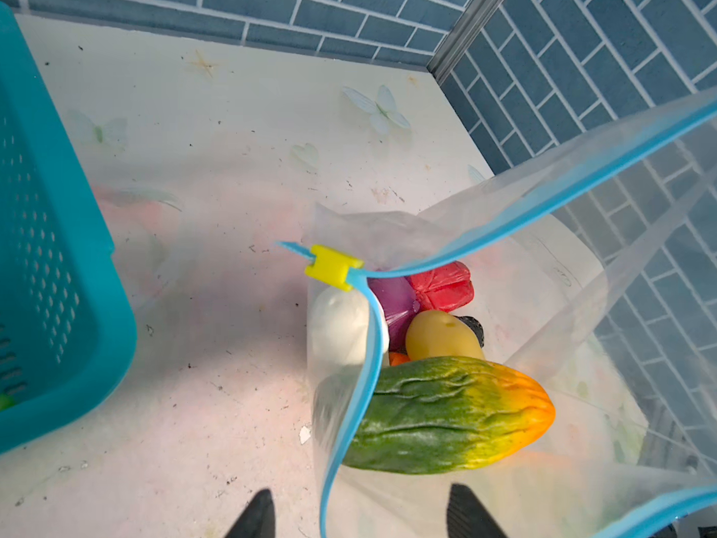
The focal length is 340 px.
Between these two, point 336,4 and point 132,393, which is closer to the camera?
point 132,393

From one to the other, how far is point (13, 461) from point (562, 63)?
799 mm

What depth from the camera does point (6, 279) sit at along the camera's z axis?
21.8cm

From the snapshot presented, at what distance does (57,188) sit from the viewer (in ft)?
0.532

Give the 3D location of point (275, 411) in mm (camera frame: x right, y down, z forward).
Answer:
(-66, 106, 262)

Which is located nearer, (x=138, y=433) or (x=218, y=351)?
(x=138, y=433)

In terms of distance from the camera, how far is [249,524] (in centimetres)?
7.3

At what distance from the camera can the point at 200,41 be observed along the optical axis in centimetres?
40.8

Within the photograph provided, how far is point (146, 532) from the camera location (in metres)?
0.194

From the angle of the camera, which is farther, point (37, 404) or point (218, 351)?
point (218, 351)

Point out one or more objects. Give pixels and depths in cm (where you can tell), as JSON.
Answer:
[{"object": "yellow slider", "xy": [333, 274]}, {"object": "teal basket", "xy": [16, 233], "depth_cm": 20.6}, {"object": "green-and-orange gourd", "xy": [446, 414], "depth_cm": 17.9}]

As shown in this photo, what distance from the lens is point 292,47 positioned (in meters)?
0.528

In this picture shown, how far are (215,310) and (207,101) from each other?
8.64 inches

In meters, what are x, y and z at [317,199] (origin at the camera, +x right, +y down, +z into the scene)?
(-0.046, -0.069, 0.390)

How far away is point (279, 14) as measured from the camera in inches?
18.80

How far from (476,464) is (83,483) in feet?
0.736

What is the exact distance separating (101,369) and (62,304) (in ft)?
0.200

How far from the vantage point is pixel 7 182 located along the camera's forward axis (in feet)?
0.643
